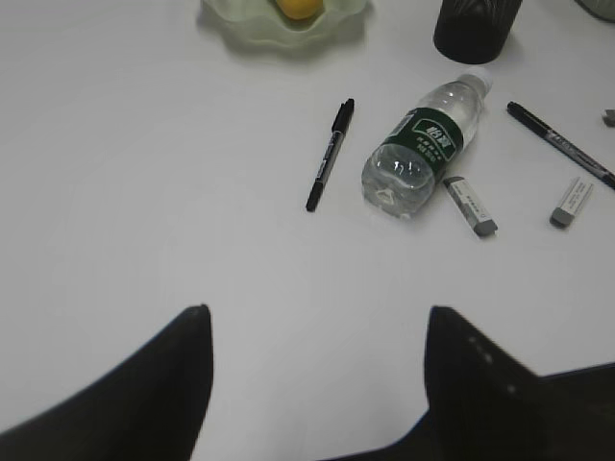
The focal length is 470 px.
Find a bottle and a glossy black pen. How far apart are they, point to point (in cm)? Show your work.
Bottle: at (402, 172), depth: about 37.8 cm
Glossy black pen: at (342, 120), depth: about 45.8 cm
Difference across the image: about 7.1 cm
Depth difference = 45.8 - 37.8 = 8.0 cm
Distance = sqrt(difference across the image^2 + depth difference^2) = sqrt(7.1^2 + 8.0^2) = 10.7 cm
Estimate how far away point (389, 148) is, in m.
0.385
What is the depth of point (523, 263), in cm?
38.6
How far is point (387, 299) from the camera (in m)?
0.365
